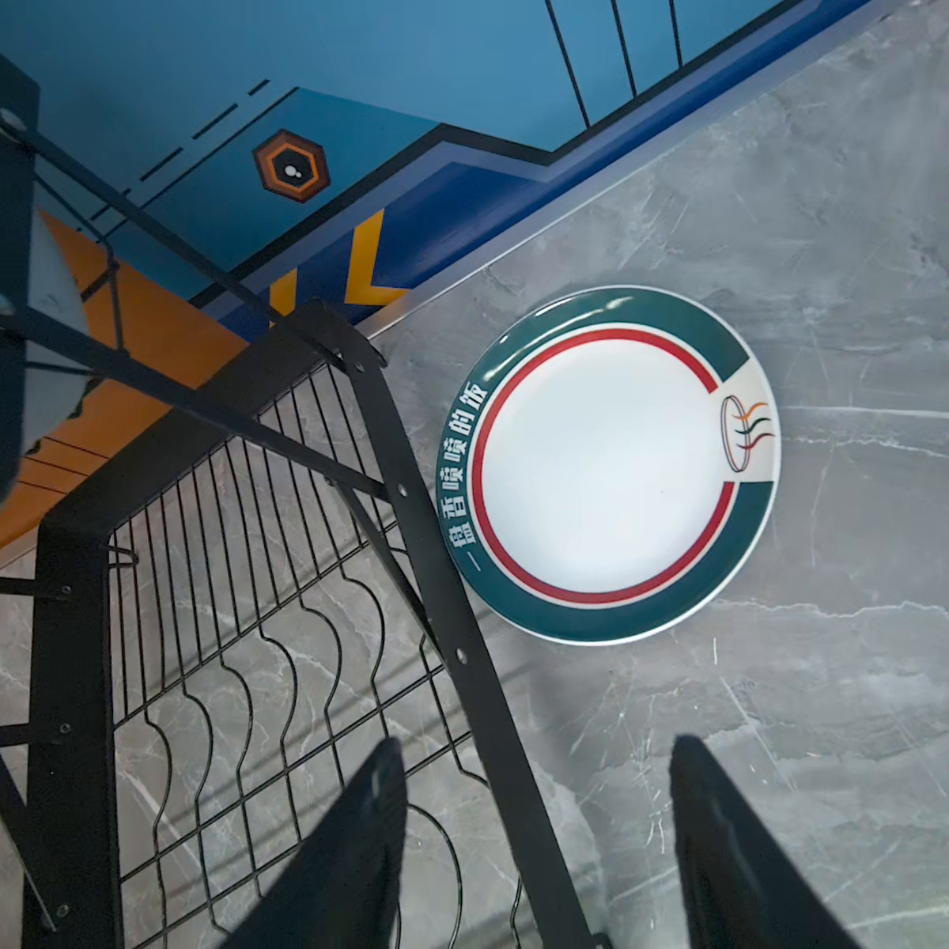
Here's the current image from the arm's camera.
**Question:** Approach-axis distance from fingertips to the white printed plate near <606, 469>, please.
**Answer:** about 21.7 centimeters

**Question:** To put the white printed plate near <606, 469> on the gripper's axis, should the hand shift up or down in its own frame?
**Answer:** down

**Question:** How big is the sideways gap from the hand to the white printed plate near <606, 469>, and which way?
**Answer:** 4.3 centimeters right

